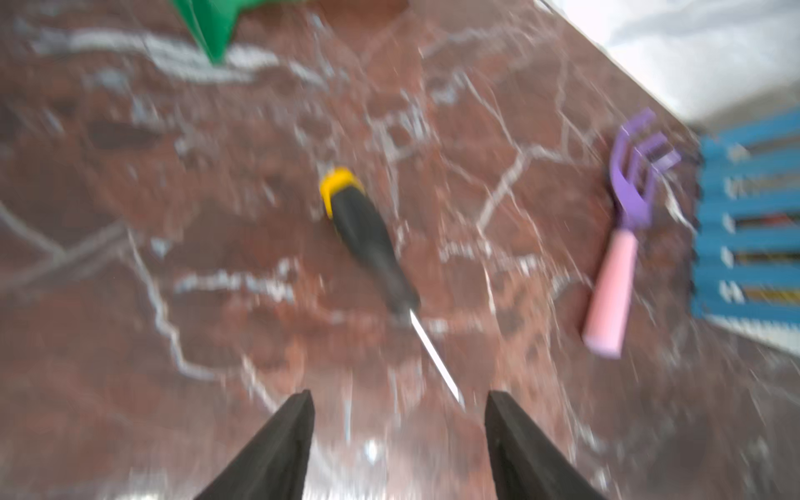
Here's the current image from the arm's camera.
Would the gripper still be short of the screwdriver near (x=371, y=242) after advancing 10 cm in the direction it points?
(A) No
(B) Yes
(A) No
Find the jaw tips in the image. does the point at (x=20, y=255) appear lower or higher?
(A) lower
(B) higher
(B) higher
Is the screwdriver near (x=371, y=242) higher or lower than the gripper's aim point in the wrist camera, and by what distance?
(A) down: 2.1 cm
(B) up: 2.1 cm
(B) up: 2.1 cm
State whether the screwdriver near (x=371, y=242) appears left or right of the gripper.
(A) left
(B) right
(A) left
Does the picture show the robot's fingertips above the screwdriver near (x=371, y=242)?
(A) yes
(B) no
(B) no
